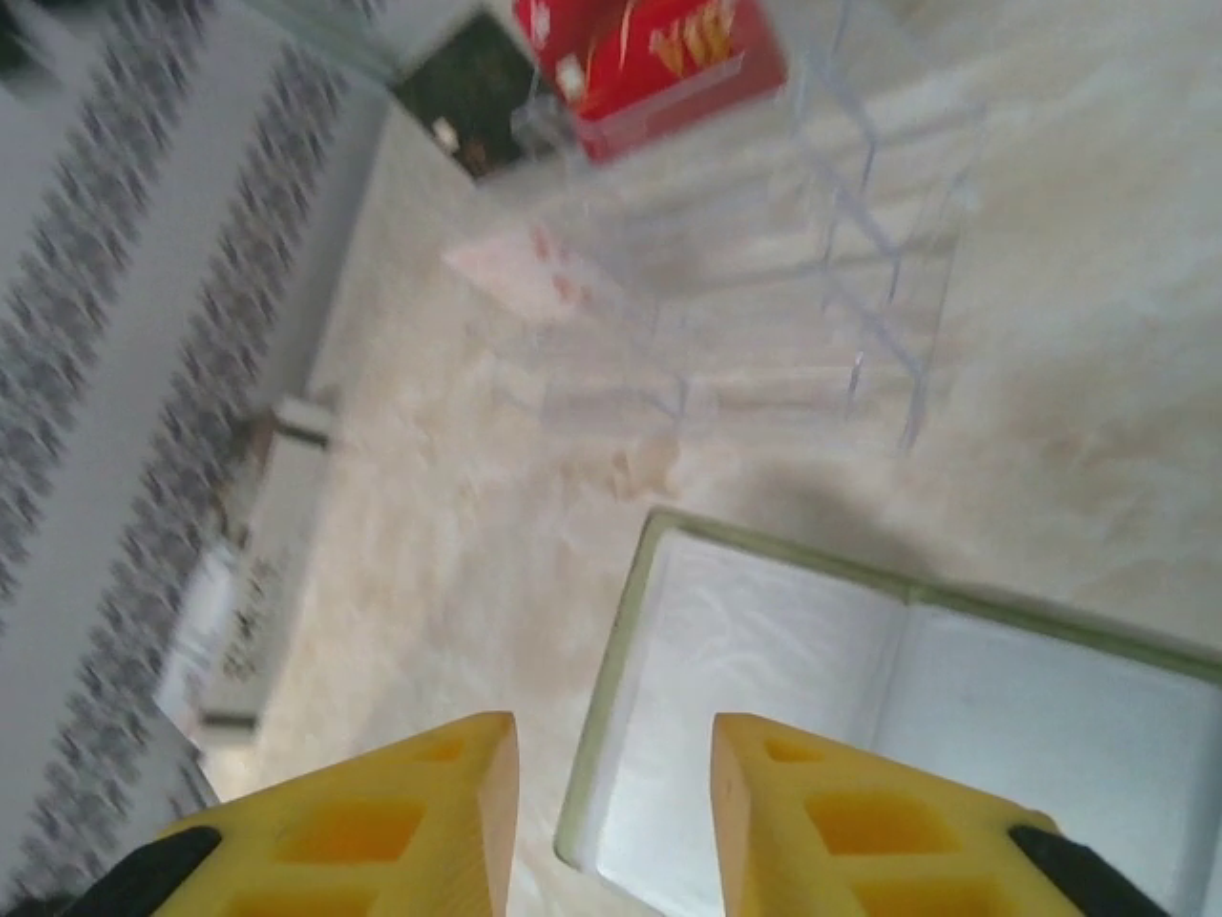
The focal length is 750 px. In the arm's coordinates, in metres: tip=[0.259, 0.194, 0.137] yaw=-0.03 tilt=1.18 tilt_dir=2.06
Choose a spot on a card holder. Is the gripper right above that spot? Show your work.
Card holder: at (917, 717)
Where the gripper would land: (1037, 788)
Gap right in the image ≈ -0.023 m
Gap up in the image ≈ 0.017 m
Image right, in the arm's axes = (cos(yaw), sin(yaw)) = (cos(-0.03), sin(-0.03)) = (1.000, -0.030)
Image up, in the arm's axes = (-sin(yaw), cos(yaw)) = (0.030, 1.000)
Move = gap right × image right + gap up × image up = -0.023 × (1.000, -0.030) + 0.017 × (0.030, 1.000) = (-0.022, 0.018) m
Target = tip + move = (0.259, 0.194) + (-0.022, 0.018) = (0.237, 0.212) m
Length of the move = √((-0.022)² + 0.018²) = 0.028 m
Lined up (within 0.02 m)? 0.028 ≥ 0.02, so no
